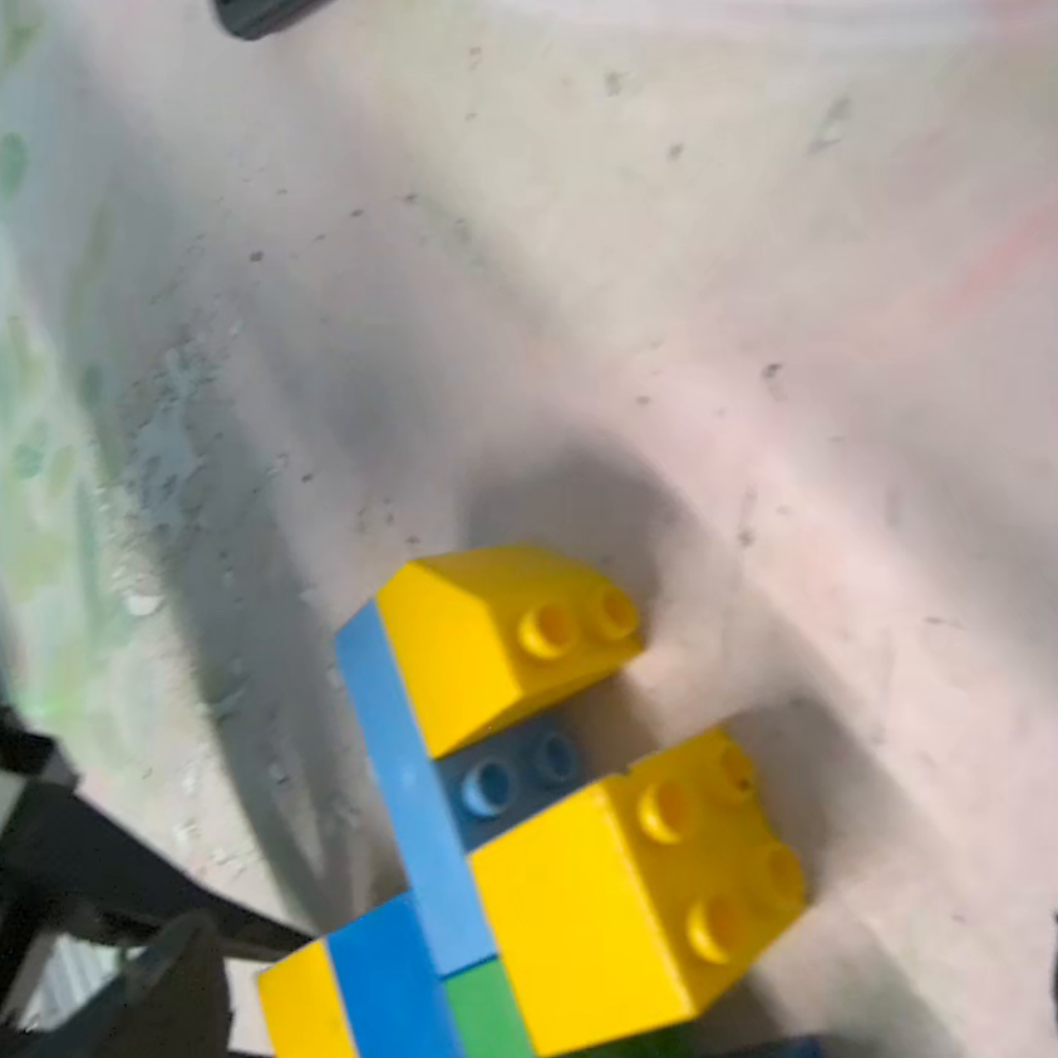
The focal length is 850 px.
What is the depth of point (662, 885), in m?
0.121
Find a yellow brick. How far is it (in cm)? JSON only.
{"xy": [644, 886], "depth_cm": 12.0}
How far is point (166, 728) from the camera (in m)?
0.307
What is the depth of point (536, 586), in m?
0.152
